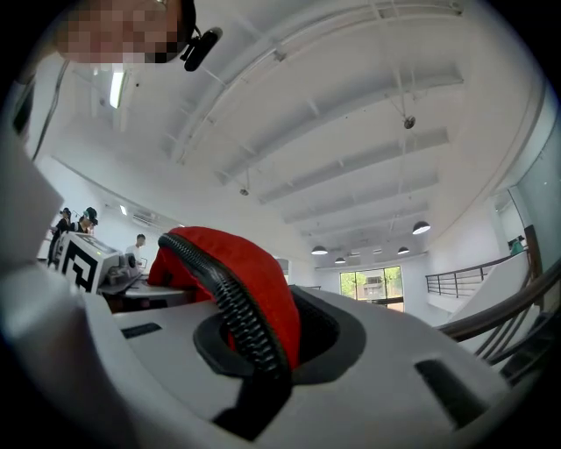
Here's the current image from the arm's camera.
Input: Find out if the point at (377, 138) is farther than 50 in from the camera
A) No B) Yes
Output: B)
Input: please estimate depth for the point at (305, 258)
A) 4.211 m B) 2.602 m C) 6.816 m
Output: C)
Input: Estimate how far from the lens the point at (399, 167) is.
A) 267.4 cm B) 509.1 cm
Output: A)
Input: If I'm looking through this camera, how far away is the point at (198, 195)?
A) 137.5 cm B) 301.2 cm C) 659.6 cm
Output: B)
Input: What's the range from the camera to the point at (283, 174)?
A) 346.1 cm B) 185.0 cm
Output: A)
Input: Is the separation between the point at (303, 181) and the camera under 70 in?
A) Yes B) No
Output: B)
